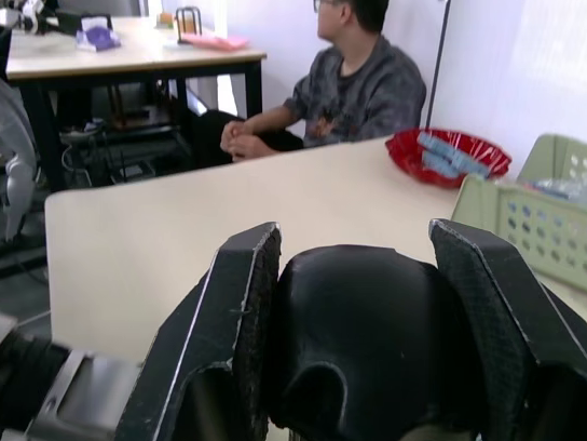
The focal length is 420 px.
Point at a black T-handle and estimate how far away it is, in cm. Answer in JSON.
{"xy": [362, 342], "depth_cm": 6.8}
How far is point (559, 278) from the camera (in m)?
0.500
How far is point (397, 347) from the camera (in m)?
0.067
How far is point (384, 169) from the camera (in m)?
0.808
